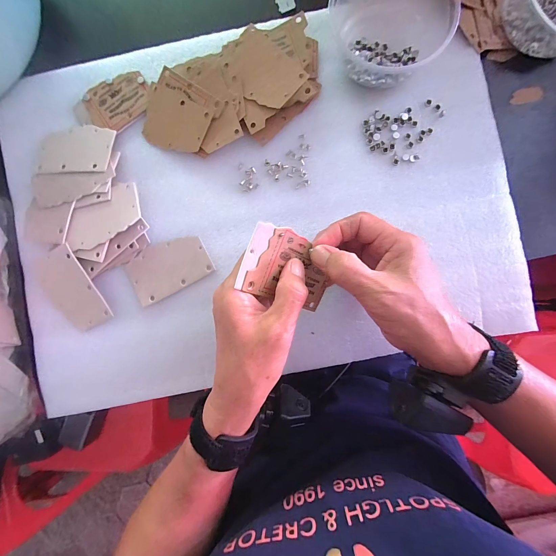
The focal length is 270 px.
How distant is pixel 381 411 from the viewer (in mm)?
309

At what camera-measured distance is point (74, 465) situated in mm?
790

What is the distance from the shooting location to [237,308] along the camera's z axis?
188mm

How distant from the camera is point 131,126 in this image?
11.39 inches

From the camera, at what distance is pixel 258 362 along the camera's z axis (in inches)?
7.25

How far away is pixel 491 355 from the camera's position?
0.183 meters

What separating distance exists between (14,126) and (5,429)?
0.319 m

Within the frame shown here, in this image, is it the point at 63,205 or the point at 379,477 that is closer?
the point at 379,477

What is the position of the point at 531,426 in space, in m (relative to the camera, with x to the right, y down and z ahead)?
(0.198, 0.116, 0.210)

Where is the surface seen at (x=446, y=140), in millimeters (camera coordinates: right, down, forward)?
(172, -140, 274)

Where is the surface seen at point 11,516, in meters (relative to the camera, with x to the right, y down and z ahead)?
(-0.648, 0.580, 0.652)

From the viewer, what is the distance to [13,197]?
0.295m

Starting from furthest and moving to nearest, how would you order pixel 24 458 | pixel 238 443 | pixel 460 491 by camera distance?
pixel 24 458 → pixel 460 491 → pixel 238 443

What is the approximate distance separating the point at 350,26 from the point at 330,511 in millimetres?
441

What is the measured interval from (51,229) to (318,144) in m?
0.284

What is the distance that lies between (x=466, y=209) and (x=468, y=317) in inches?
4.30

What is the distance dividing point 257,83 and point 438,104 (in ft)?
0.606

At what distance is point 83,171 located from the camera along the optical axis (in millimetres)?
276

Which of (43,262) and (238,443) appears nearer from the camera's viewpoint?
(238,443)

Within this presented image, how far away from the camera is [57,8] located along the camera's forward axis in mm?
320

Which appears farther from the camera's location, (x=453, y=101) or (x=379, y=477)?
(x=453, y=101)

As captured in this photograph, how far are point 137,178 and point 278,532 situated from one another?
338 mm

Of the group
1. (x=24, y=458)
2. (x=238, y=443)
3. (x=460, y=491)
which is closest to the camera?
(x=238, y=443)
